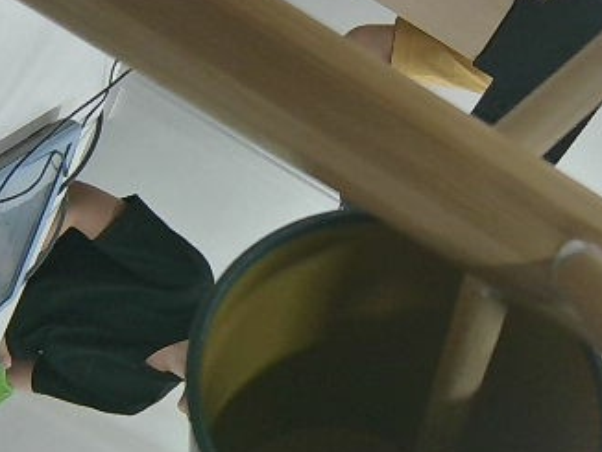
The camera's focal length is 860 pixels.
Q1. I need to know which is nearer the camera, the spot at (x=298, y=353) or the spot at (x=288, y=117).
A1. The spot at (x=288, y=117) is closest.

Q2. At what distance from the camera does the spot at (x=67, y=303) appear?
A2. That's 171.1cm.

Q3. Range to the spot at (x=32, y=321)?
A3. Roughly 175.4cm.

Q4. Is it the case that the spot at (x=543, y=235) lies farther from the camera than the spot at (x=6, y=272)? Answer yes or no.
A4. No.

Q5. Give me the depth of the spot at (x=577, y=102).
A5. Around 15.7cm.

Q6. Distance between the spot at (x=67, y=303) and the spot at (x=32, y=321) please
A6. It comes to 10.0cm.

